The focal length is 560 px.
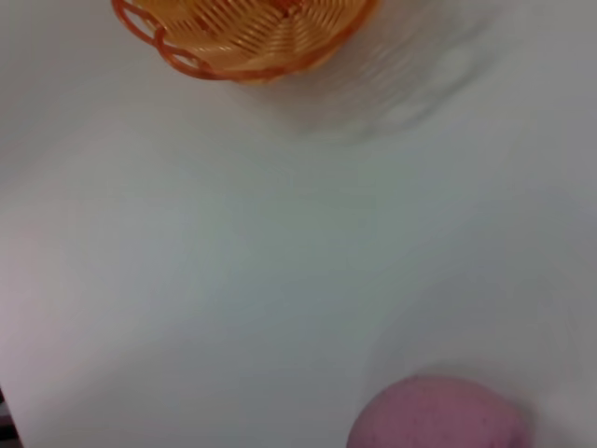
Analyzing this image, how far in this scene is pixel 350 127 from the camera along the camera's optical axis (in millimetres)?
251

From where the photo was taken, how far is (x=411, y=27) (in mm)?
249

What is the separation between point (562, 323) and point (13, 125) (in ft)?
0.94

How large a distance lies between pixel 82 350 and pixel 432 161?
0.580ft

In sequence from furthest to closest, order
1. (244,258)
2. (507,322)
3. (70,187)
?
(70,187)
(244,258)
(507,322)

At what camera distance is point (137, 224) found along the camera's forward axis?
27.0 centimetres

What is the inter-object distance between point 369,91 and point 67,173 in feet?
0.52

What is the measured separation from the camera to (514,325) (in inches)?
8.22

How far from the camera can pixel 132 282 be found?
0.26 m

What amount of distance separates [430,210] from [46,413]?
19.2 cm

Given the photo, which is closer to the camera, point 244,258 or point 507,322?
point 507,322

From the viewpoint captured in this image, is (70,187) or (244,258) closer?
(244,258)

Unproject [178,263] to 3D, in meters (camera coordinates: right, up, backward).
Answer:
(-0.057, -0.017, -0.255)

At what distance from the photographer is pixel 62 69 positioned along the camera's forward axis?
31.1cm

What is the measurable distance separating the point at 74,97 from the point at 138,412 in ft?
0.55

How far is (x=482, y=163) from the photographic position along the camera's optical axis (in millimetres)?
229

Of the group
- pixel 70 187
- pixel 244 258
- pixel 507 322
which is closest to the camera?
pixel 507 322

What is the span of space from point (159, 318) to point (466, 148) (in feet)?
0.49

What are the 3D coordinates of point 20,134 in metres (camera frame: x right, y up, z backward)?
(-0.153, 0.049, -0.309)

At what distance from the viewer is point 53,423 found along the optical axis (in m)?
0.25

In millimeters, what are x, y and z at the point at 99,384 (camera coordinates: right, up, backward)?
(-91, -70, -253)

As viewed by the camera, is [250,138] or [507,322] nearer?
[507,322]

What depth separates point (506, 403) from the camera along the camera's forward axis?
0.20 meters
